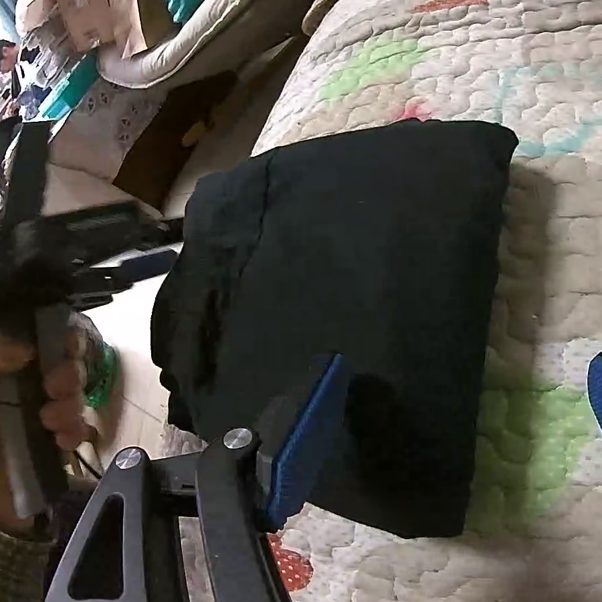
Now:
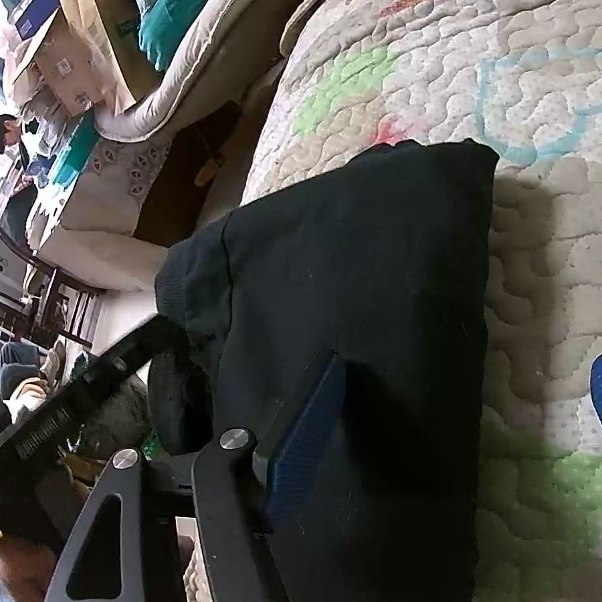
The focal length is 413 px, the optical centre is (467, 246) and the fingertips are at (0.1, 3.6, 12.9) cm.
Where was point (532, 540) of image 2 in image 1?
[517, 464]
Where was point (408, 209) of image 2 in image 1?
[449, 168]
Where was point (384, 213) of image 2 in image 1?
[428, 168]
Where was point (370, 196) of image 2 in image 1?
[411, 153]
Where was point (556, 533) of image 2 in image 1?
[539, 458]
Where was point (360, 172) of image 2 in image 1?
[402, 133]
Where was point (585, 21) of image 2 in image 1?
[599, 50]
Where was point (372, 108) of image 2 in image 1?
[401, 90]
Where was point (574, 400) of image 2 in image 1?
[561, 344]
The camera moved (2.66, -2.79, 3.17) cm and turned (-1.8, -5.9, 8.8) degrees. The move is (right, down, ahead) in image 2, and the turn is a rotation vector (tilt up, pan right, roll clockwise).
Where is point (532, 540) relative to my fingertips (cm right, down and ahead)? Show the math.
Match in image 1: (517, 464)
Lens distortion: too large to triangulate
Depth by eye ≈ 12.3 cm
Right of the camera ≈ 2.4 cm
Down from the camera ≈ 10.9 cm
From the fingertips = (right, down, depth) - fingertips = (2.4, 10.9, 12.3) - (0.1, 3.6, 12.9) = (2.3, 7.3, -0.6) cm
Would the fingertips close on that exact spot? no
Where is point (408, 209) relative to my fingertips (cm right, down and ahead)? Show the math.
Match in image 1: (449, 168)
Lens distortion: small
Corrected for the turn = (449, 168) rotated by (1.8, 5.9, -8.8) degrees = (479, 155)
Disparity in x = 479 - 408 = 71 px
Pixels from centre = 479 - 467 = 12 px
Depth = (focal length · move right - pixels from centre · move ahead) / disparity = (413 · 2.66 - 12 · 3.17) / 71 = (1098.58 - 38.04) / 71 = 1060.54 / 71 = 14.9 cm
Right of the camera = (x - centre x) · depth / focal length = (408 - 467) · 14.9 / 413 = -2.1 cm
Down from the camera = (y - centre y) · depth / focal length = (209 - 246) · 14.9 / 413 = -1.3 cm
From the fingertips = (right, down, depth) - fingertips = (-2.1, -1.3, 14.9) - (0.1, 3.6, 12.9) = (-2.2, -4.9, 2.0) cm
Would the fingertips close on that exact spot? no
